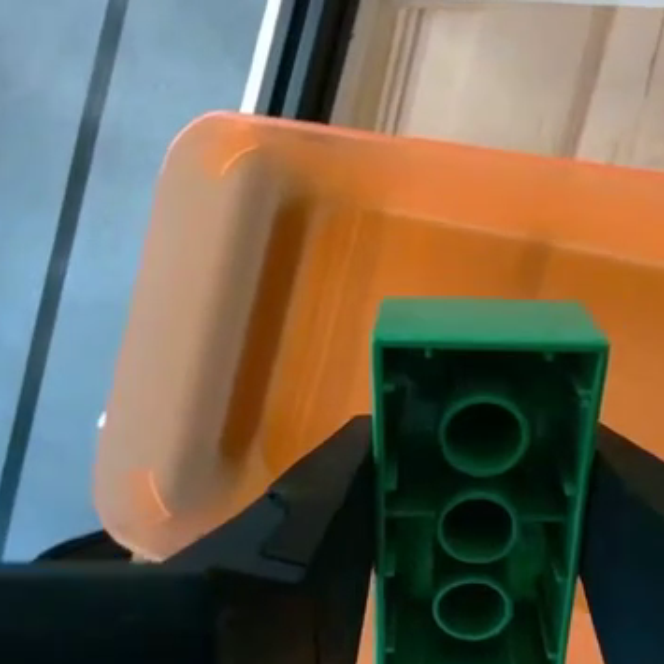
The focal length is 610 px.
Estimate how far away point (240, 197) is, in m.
0.184
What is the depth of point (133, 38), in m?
1.450
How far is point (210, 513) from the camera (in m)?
0.208
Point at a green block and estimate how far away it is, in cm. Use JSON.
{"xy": [485, 363], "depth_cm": 8.7}
